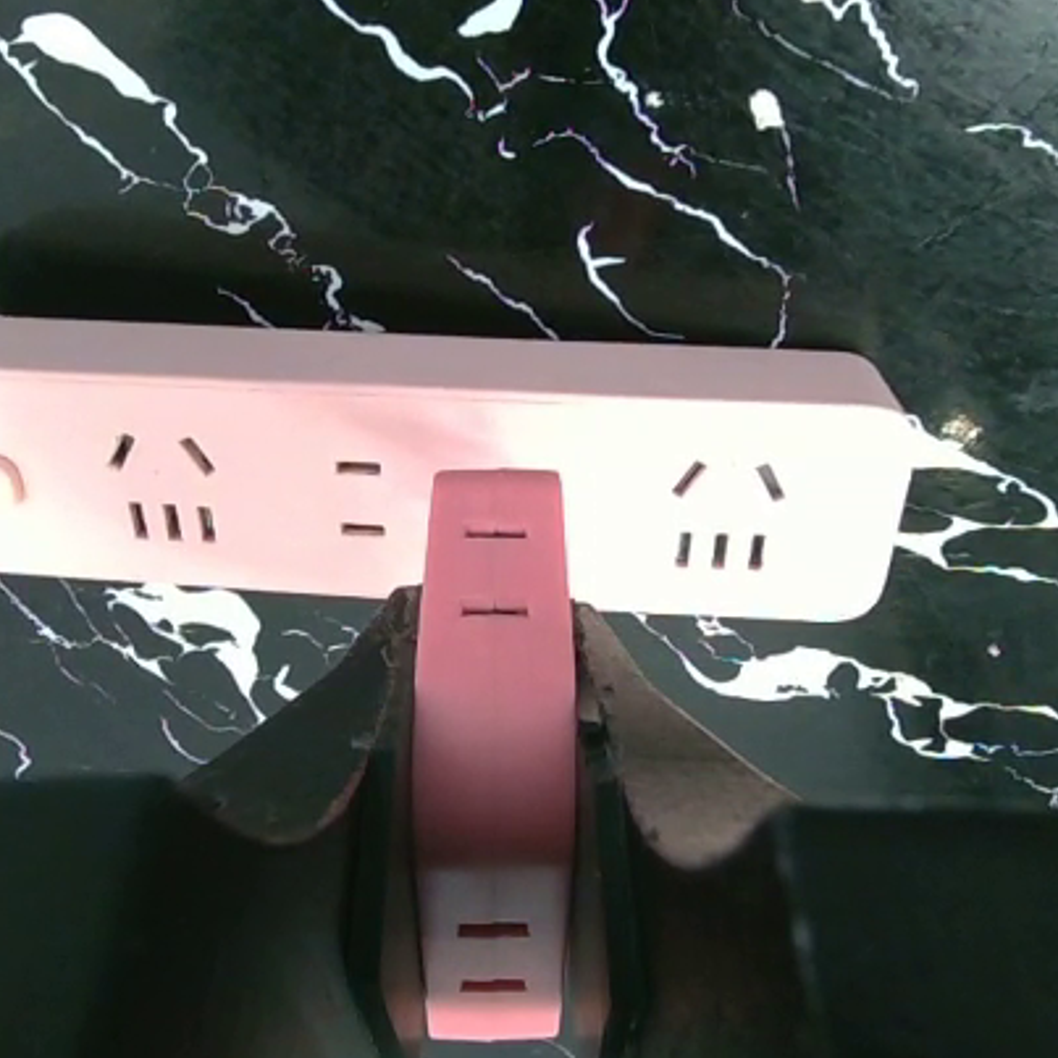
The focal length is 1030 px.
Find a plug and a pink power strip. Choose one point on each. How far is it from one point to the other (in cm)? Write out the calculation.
Plug: pixel (494, 754), depth ≈ 9.7 cm
Pink power strip: pixel (66, 479), depth ≈ 18.1 cm
Offset in the image plane ≈ 8.2 cm
Depth offset = 18.1 − 9.7 = 8.4 cm
Straight-line distance = √(offset in the image plane² + depth offset²) = √(8.2² + 8.4²) = 11.7 cm
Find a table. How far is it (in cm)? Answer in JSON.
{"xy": [854, 111], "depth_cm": 16.6}
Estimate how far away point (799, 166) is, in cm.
17.3
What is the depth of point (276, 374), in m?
0.172
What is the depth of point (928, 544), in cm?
20.5
